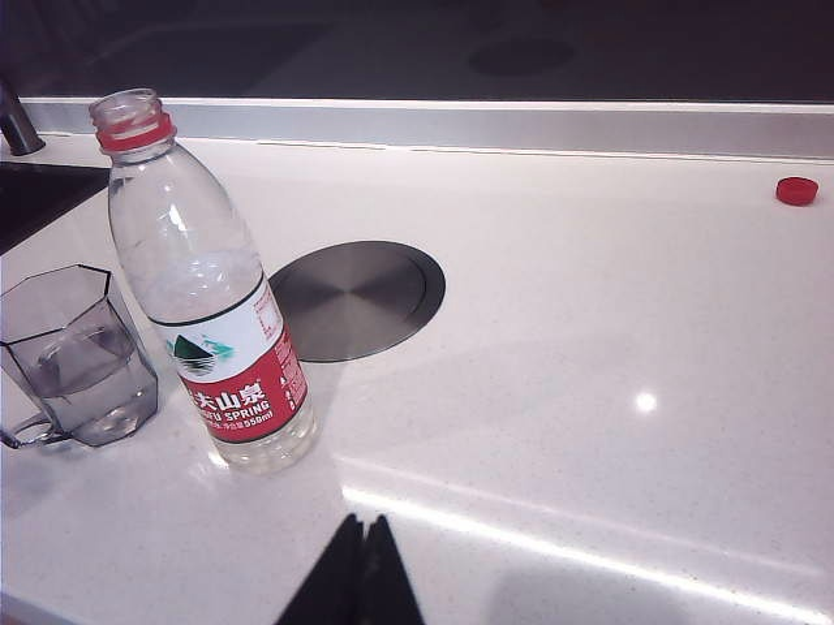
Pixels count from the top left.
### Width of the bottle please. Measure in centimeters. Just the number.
5.9

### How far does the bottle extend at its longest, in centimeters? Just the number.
22.0

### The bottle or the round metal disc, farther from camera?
round metal disc

